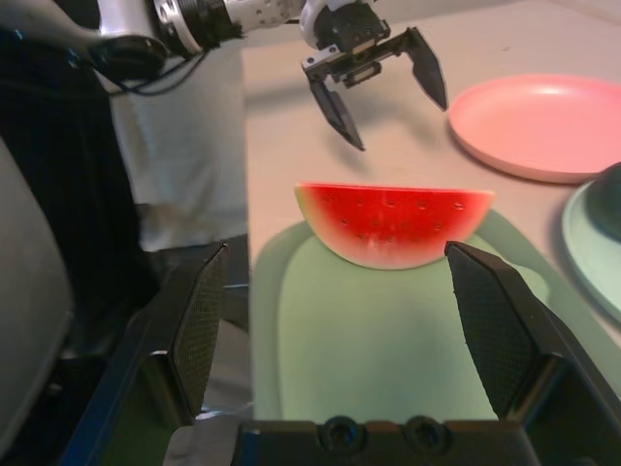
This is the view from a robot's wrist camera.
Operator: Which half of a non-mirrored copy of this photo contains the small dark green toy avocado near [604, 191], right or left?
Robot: right
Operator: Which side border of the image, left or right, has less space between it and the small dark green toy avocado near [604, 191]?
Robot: right
